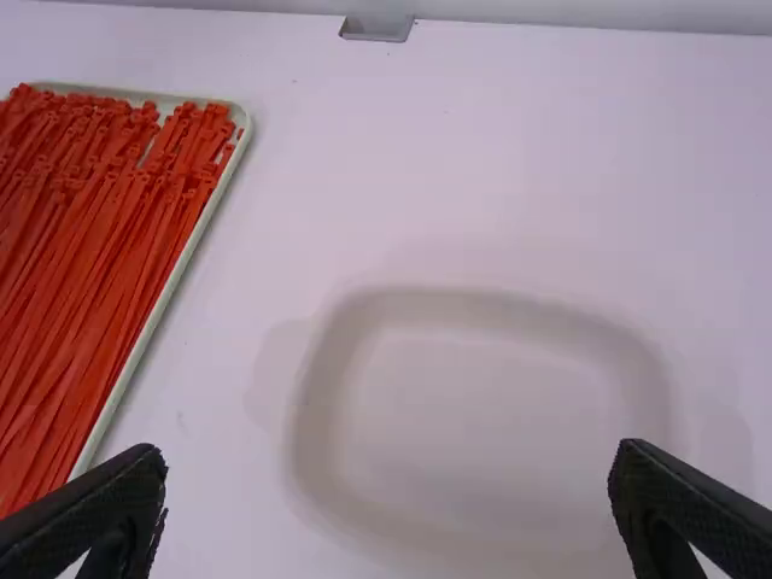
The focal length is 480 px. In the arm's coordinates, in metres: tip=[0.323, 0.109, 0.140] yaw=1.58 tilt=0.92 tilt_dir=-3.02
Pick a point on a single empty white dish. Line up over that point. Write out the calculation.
Single empty white dish: pixel (469, 410)
Where the gripper would land: (441, 505)
Gap right in the image ≈ 0.018 m
Gap up in the image ≈ 0.049 m
Image right, in the arm's axes = (cos(yaw), sin(yaw)) = (cos(1.58), sin(1.58)) = (-0.009, 1.000)
Image up, in the arm's axes = (-sin(yaw), cos(yaw)) = (-1.000, -0.009)
Move = gap right × image right + gap up × image up = 0.018 × (-0.009, 1.000) + 0.049 × (-1.000, -0.009) = (-0.049, 0.018) m
New position = tip + move = (0.323, 0.109) + (-0.049, 0.018) = (0.274, 0.127) m
Distance to move = √((-0.049)² + 0.018²) = 0.052 m
Already lined up (within 0.02 m)? 0.052 ≥ 0.02, so no
